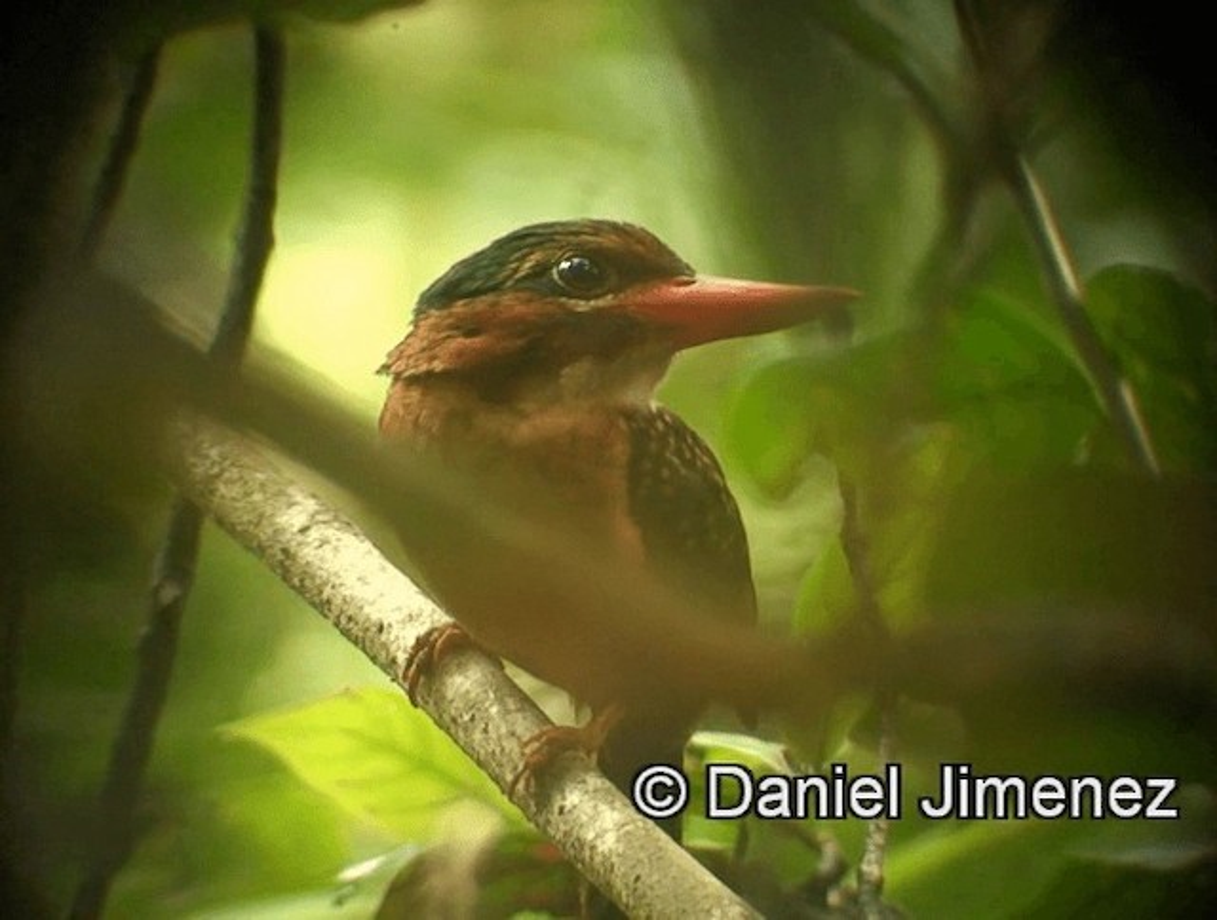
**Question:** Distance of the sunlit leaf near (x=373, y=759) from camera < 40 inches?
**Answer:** yes

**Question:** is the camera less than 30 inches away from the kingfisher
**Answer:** yes

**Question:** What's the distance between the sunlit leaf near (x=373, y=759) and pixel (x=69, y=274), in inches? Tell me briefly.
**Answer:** The distance of the sunlit leaf near (x=373, y=759) from pixel (x=69, y=274) is about 5.5 inches.

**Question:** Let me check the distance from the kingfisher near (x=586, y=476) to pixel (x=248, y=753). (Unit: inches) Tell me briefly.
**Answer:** A string stretched from the kingfisher near (x=586, y=476) to pixel (x=248, y=753) would measure 4.2 inches.

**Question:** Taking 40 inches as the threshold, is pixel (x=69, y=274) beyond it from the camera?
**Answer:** no

